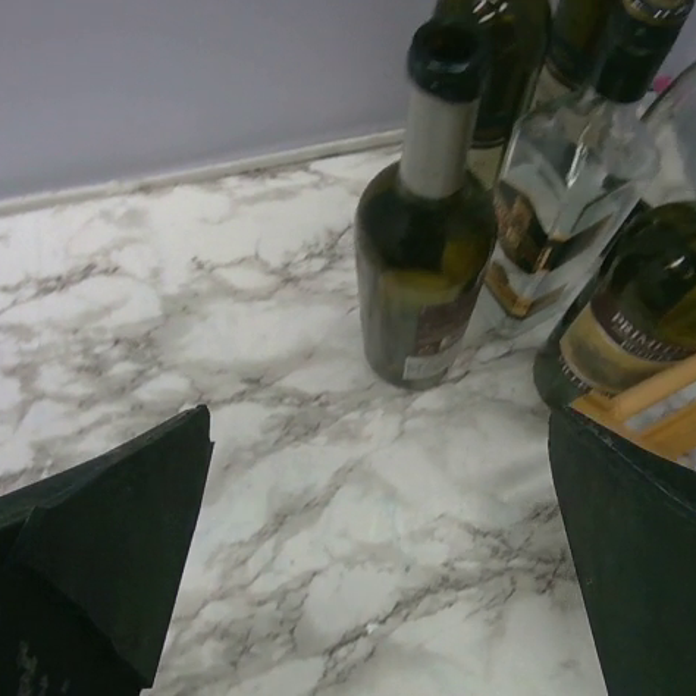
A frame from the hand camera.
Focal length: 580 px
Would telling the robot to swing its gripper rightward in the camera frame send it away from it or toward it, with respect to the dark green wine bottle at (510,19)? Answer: Toward it
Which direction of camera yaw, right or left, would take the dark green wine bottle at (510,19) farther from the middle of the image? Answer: Left
